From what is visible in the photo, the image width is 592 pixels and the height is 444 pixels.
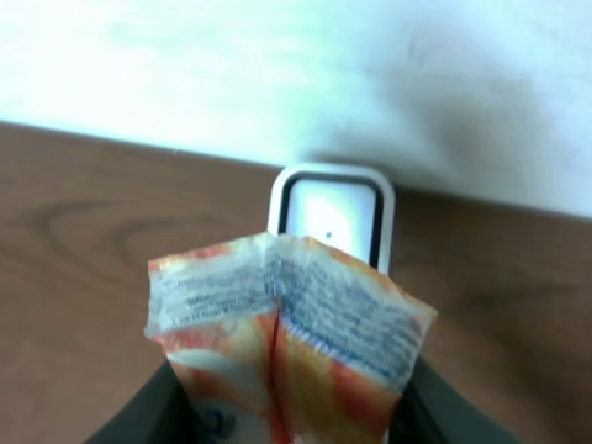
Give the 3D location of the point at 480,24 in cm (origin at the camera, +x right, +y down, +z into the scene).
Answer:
(9.2, -9.9, 20.2)

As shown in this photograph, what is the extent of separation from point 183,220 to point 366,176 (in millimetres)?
183

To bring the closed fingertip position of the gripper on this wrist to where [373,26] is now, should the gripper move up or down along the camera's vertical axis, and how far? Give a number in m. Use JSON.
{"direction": "up", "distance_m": 0.139}

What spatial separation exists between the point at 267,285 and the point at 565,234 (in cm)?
38.3

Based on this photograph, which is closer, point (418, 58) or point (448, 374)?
point (418, 58)

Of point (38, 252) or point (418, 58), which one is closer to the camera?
point (418, 58)

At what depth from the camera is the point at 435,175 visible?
33.3cm

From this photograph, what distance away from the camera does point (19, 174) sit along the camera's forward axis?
40.4 centimetres

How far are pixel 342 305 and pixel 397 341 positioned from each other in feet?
0.035

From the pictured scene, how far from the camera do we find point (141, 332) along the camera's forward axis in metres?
0.337

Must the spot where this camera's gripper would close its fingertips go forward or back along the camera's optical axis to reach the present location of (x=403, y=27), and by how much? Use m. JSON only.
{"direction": "forward", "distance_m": 0.117}

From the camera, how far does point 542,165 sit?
11.44 inches

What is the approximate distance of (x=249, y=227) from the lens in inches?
14.63

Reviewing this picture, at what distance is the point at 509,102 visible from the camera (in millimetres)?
244

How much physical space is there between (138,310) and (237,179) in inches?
5.93

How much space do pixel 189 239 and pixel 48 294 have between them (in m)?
0.135

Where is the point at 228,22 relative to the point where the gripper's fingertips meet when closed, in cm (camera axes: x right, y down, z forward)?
(-3.6, -15.0, 13.5)

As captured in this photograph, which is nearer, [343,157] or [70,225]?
[343,157]

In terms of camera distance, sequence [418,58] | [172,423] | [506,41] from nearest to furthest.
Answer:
[172,423], [506,41], [418,58]

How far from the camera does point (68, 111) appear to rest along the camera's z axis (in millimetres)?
355

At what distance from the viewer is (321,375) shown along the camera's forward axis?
0.209ft

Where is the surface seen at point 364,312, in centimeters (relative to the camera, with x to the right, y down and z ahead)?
(1.1, 1.5, 6.6)

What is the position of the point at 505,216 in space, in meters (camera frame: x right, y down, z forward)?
(0.190, -0.005, 0.370)

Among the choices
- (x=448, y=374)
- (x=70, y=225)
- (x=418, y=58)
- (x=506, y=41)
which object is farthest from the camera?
(x=70, y=225)

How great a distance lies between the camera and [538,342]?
327 millimetres

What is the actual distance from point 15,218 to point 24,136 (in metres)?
0.100

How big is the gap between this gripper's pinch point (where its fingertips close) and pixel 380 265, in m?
0.186
